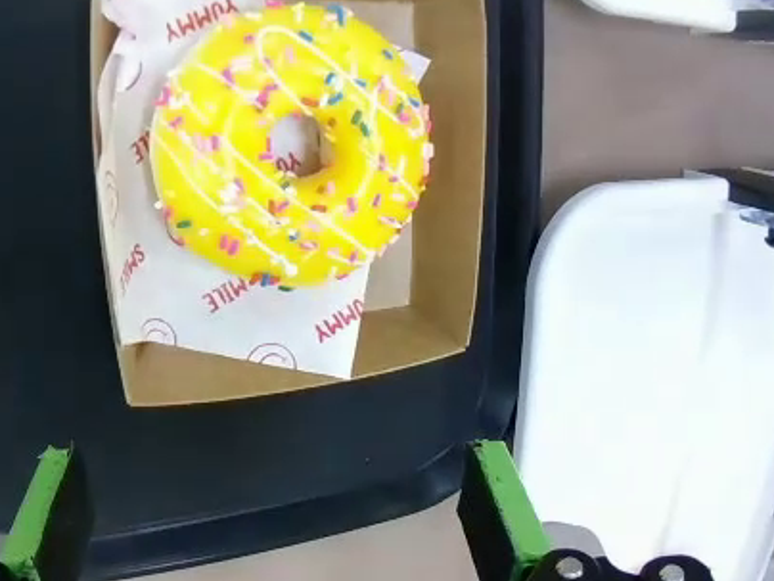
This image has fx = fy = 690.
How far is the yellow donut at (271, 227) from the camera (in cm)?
22.0
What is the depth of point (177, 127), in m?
0.20
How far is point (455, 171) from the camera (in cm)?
25.3
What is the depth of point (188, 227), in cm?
20.7
